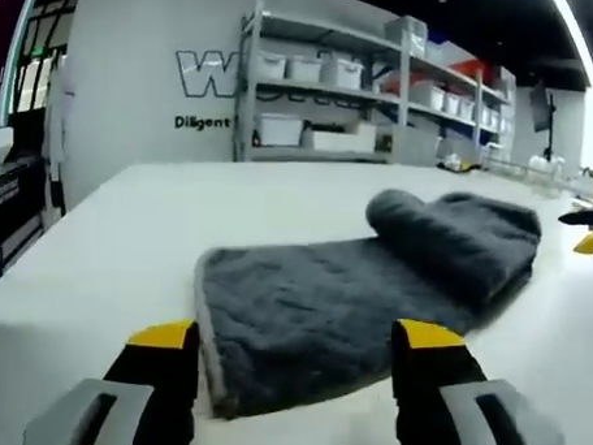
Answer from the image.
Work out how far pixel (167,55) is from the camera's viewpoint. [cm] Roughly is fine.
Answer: 196 cm.
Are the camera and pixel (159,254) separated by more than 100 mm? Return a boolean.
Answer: True
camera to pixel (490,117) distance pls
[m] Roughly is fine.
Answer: 3.23 m.
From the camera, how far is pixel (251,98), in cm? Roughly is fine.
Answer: 185 cm.
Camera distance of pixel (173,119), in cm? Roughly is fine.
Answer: 222 cm.
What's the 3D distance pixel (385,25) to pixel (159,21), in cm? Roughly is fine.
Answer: 245 cm.
